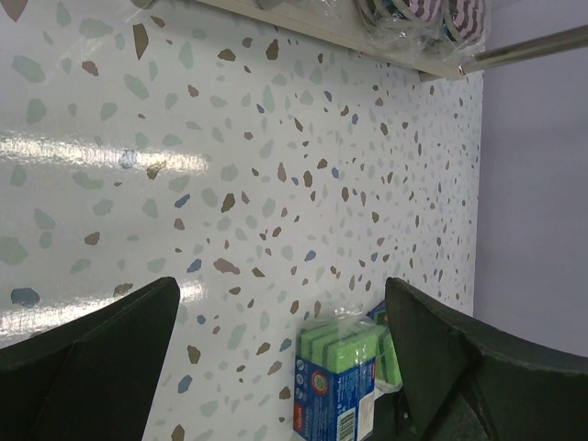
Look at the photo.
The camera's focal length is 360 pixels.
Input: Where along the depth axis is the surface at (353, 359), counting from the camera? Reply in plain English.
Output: About 379 mm from the camera.
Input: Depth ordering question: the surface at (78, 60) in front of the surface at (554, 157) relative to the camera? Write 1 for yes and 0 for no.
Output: 1
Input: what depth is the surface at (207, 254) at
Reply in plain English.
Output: It's about 320 mm away.
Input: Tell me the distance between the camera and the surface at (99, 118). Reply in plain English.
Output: Somewhere near 252 mm.
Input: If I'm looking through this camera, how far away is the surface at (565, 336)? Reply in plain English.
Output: That's 734 mm.
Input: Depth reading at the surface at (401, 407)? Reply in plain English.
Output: 580 mm or so.
